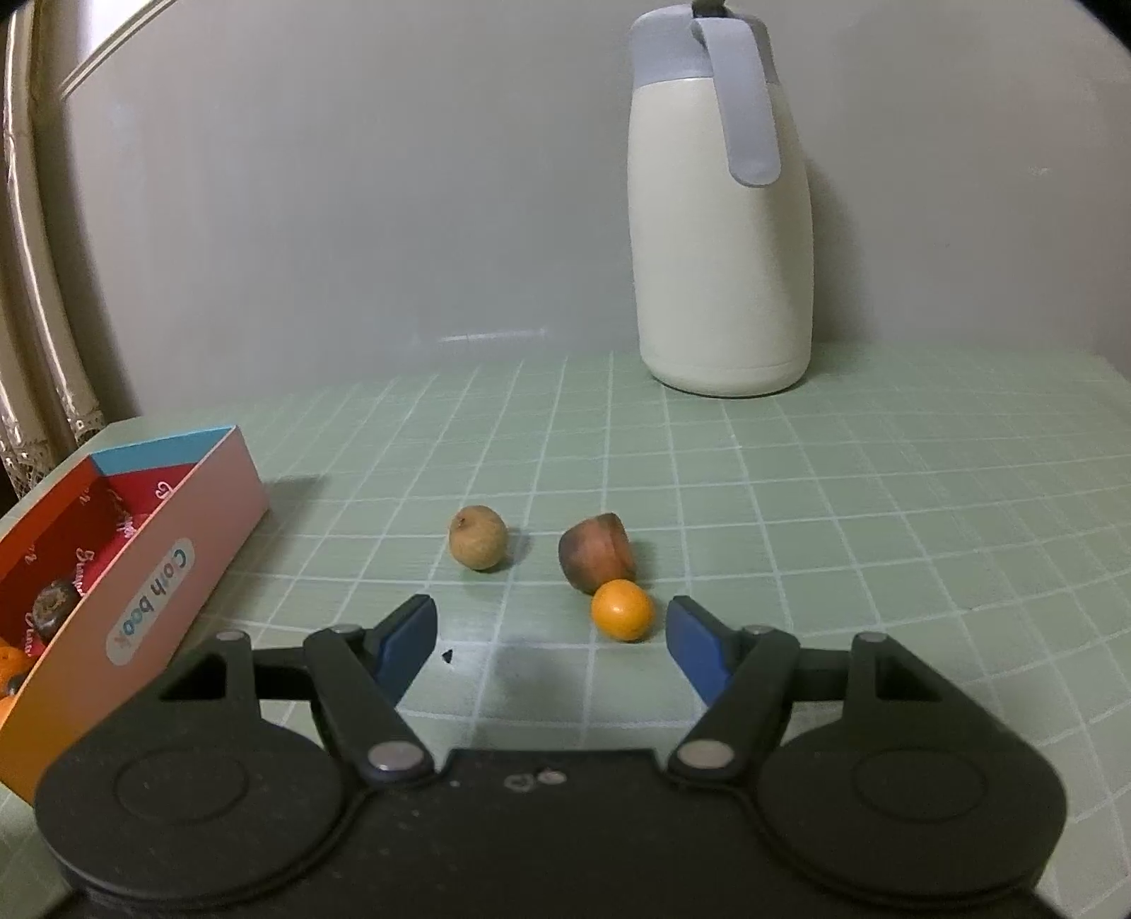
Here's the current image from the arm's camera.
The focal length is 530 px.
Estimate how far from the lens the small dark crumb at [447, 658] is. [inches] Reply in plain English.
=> The small dark crumb at [447, 658] lies at roughly 7.4 inches from the camera.
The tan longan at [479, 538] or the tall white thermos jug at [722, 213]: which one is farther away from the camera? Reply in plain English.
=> Of the tan longan at [479, 538] and the tall white thermos jug at [722, 213], the one farther from the camera is the tall white thermos jug.
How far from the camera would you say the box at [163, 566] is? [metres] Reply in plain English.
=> In camera coordinates, the box at [163, 566] has a depth of 0.195 metres.
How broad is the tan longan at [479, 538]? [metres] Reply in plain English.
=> Width-wise, the tan longan at [479, 538] comes in at 0.026 metres.
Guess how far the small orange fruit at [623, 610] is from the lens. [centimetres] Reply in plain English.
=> The camera sees the small orange fruit at [623, 610] at a depth of 17.6 centimetres.
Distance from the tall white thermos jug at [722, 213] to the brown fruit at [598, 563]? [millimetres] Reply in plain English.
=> The 3D distance between the brown fruit at [598, 563] and the tall white thermos jug at [722, 213] comes to 218 millimetres.
